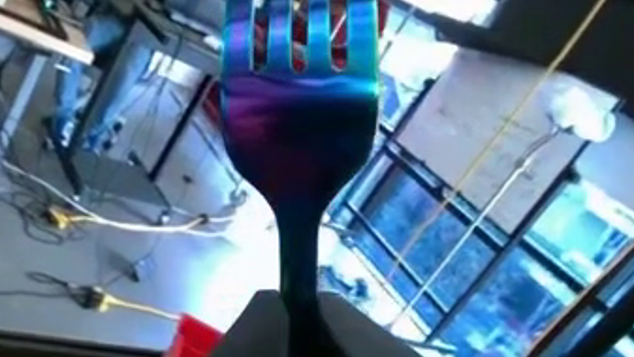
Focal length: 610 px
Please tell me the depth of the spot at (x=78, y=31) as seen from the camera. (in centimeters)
About 243.2 centimeters from the camera.
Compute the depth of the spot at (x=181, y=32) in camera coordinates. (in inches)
That's 101.1 inches.
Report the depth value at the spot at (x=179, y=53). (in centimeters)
257.3 centimeters, roughly.
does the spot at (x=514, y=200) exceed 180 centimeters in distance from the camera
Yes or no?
yes
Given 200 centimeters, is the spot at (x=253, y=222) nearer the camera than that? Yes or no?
no
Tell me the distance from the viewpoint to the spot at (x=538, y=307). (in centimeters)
Depth: 323.0 centimeters.
